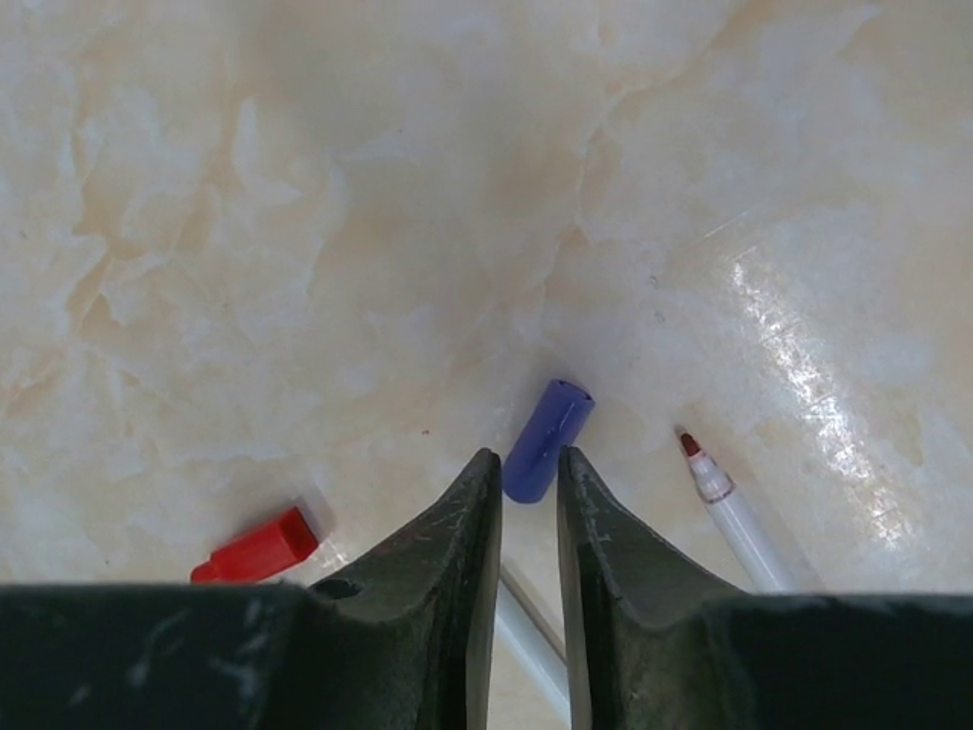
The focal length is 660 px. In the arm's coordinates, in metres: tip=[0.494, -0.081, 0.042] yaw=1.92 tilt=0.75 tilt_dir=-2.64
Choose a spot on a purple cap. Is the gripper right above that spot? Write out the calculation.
Purple cap: at (548, 438)
Spot straight below the gripper: (539, 445)
Offset right in the image ≈ 0.002 m
Offset up in the image ≈ 0.002 m
Image right, in the arm's axes = (cos(yaw), sin(yaw)) = (cos(1.92), sin(1.92)) = (-0.342, 0.940)
Image up, in the arm's axes = (-sin(yaw), cos(yaw)) = (-0.940, -0.342)
Move = offset right × image right + offset up × image up = 0.002 × (-0.342, 0.940) + 0.002 × (-0.940, -0.342) = (-0.003, 0.001) m
Goal = tip + move = (0.494, -0.081) + (-0.003, 0.001) = (0.491, -0.080) m
Length of the move = √((-0.003)² + 0.001²) = 0.003 m
Lined up (within 0.02 m)? 0.003 < 0.02, so yes
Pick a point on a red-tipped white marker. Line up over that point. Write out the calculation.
Red-tipped white marker: at (736, 517)
Spot straight below the gripper: (539, 445)
Offset right in the image ≈ 0.048 m
Offset up in the image ≈ -0.017 m
Image right, in the arm's axes = (cos(yaw), sin(yaw)) = (cos(1.92), sin(1.92)) = (-0.342, 0.940)
Image up, in the arm's axes = (-sin(yaw), cos(yaw)) = (-0.940, -0.342)
Move = offset right × image right + offset up × image up = 0.048 × (-0.342, 0.940) + (-0.017) × (-0.940, -0.342) = (0.000, 0.051) m
Goal = tip + move = (0.494, -0.081) + (0.000, 0.051) = (0.494, -0.030) m
Length of the move = √(0.000² + 0.051²) = 0.051 m
Already lined up (within 0.02 m)? 0.051 ≥ 0.02, so no
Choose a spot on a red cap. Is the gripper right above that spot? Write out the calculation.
Red cap: at (256, 548)
Spot straight below the gripper: (539, 445)
Offset right in the image ≈ -0.076 m
Offset up in the image ≈ -0.030 m
Image right, in the arm's axes = (cos(yaw), sin(yaw)) = (cos(1.92), sin(1.92)) = (-0.342, 0.940)
Image up, in the arm's axes = (-sin(yaw), cos(yaw)) = (-0.940, -0.342)
Move = offset right × image right + offset up × image up = -0.076 × (-0.342, 0.940) + (-0.030) × (-0.940, -0.342) = (0.054, -0.061) m
Goal = tip + move = (0.494, -0.081) + (0.054, -0.061) = (0.548, -0.142) m
Length of the move = √(0.054² + (-0.061)²) = 0.081 m
Lined up (within 0.02 m)? 0.081 ≥ 0.02, so no
